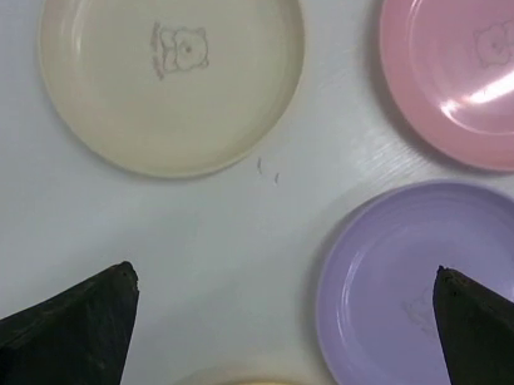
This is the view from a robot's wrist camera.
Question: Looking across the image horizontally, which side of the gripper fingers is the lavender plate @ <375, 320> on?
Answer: right

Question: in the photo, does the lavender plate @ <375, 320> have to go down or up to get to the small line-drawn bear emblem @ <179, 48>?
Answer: up

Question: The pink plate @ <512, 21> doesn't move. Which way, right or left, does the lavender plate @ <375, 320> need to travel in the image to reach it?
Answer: right

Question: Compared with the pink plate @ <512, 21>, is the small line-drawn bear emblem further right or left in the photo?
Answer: left

